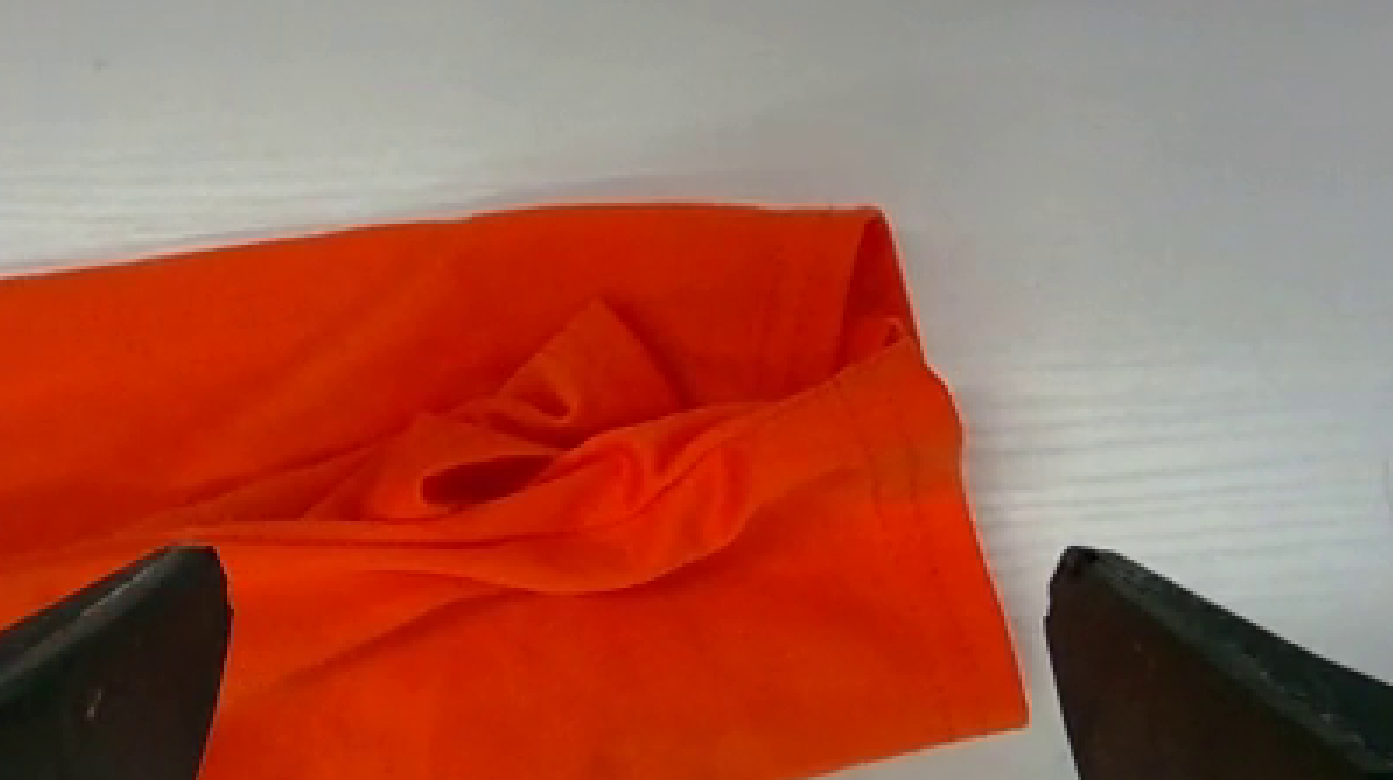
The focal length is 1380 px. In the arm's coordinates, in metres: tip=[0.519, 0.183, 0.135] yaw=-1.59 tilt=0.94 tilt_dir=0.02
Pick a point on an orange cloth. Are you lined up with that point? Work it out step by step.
Orange cloth: at (582, 512)
Going straight down, the gripper lands at: (668, 548)
Gap right in the image: about -0.015 m
Gap up in the image: about 0.007 m
Image right, in the arm's axes = (cos(yaw), sin(yaw)) = (cos(-1.59), sin(-1.59)) = (-0.019, -1.000)
Image up, in the arm's axes = (-sin(yaw), cos(yaw)) = (1.000, -0.019)
Move = gap right * image right + gap up * image up = -0.015 * (-0.019, -1.000) + 0.007 * (1.000, -0.019) = (0.007, 0.015) m
New position = tip + move = (0.519, 0.183) + (0.007, 0.015) = (0.526, 0.198) m
Distance to move = sqrt(0.007^2 + 0.015^2) = 0.017 m
Lined up (within 0.02 m)? 0.017 < 0.02, so yes
